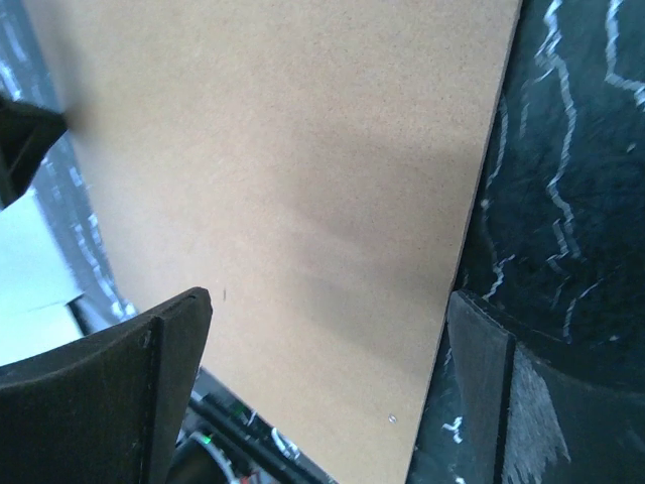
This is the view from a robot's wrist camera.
How far are the surface at x=576, y=159 and the surface at x=387, y=399 from each other in cm? Tell me briefly. -> Roughly 14.2 cm in a straight line.
Measure the straight-line distance from the surface at x=169, y=387 to the surface at x=112, y=63. Answer in cm. Tell me briefly. -> Close to 20.2 cm.
How do the surface at x=263, y=133 and the surface at x=469, y=337 compare, which is closer to the camera? Answer in a sentence. -> Pretty sure it's the surface at x=469, y=337.
Camera-to-surface at x=112, y=63 range in cm? Answer in a sentence. -> It's 24.5 cm away.
